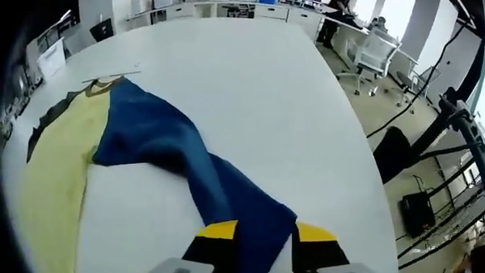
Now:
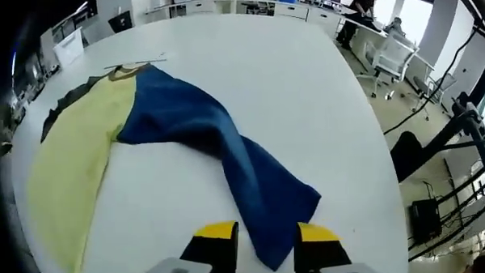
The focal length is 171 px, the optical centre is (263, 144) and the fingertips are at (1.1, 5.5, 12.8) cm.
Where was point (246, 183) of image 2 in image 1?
[215, 204]
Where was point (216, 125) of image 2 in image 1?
[183, 144]
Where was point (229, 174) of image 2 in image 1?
[197, 196]
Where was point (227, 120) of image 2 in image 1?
[195, 137]
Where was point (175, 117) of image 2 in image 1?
[145, 135]
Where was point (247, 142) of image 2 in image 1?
[216, 161]
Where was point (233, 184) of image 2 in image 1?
[201, 206]
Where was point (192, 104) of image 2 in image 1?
[161, 120]
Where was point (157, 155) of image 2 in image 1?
[131, 176]
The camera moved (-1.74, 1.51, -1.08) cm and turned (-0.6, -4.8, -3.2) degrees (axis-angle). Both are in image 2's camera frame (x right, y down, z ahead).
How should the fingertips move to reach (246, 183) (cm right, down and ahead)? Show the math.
Match in image 1: (215, 204)
Lens distortion: too large to triangulate
Estimated depth ≈ 16.1 cm
Right of the camera ≈ -1.7 cm
Down from the camera ≈ 3.8 cm
From the fingertips = (right, down, depth) − fingertips = (-1.7, 3.8, 16.1) − (1.1, 5.5, 12.8) = (-2.8, -1.7, 3.3) cm
If I closed now, would that point be between the fingertips? no
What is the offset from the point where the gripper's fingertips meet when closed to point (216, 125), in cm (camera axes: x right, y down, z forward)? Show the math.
Match in image 1: (183, 144)
Lens distortion: too large to triangulate
Estimated depth ≈ 18.3 cm
Right of the camera ≈ -5.3 cm
Down from the camera ≈ -2.0 cm
From the fingertips = (right, down, depth) − fingertips = (-5.3, -2.0, 18.3) − (1.1, 5.5, 12.8) = (-6.4, -7.5, 5.5) cm
If I closed now, would that point be between the fingertips? no
